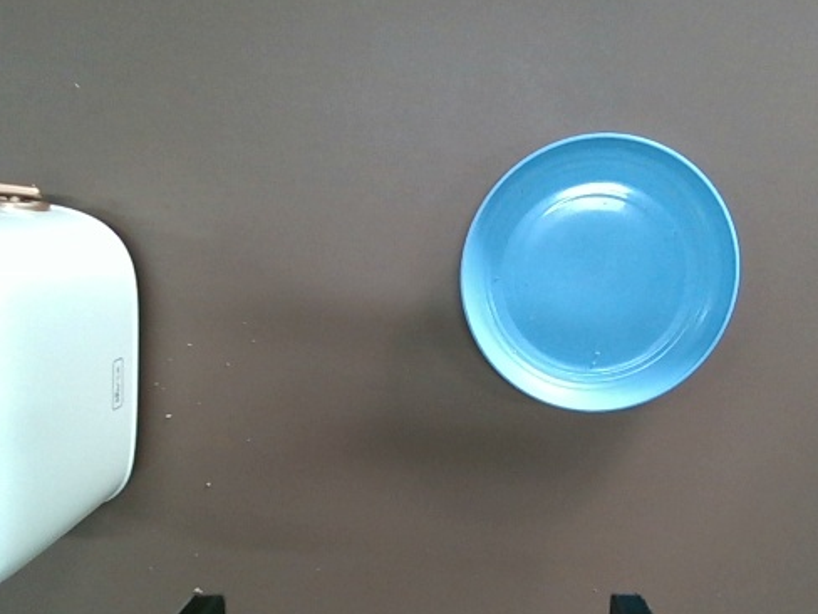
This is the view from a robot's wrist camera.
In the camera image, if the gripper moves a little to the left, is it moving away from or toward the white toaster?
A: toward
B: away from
A

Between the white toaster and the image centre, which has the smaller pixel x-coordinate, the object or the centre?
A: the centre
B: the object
B

